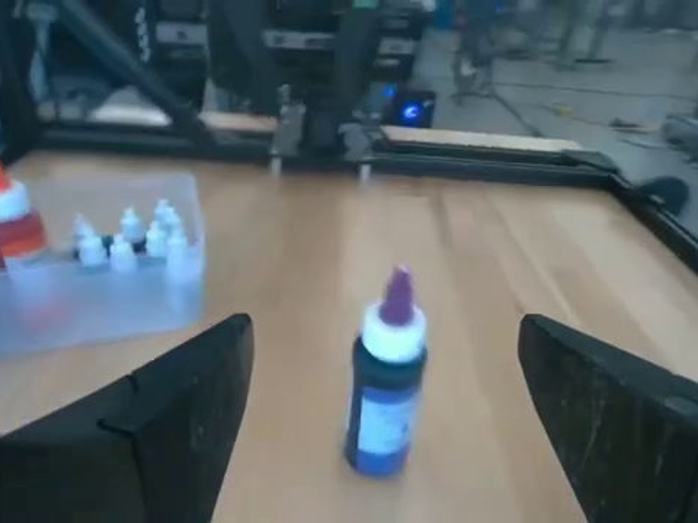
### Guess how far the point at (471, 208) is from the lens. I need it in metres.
The point at (471, 208) sits about 0.525 m away.

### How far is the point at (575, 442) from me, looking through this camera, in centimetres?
Looks like 8.6 cm.

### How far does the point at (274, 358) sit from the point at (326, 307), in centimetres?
Just about 6.5 cm.

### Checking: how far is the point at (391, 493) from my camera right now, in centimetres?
The depth is 24.0 cm.

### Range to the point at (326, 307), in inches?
14.3 in or so.

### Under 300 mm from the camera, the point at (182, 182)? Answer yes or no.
No

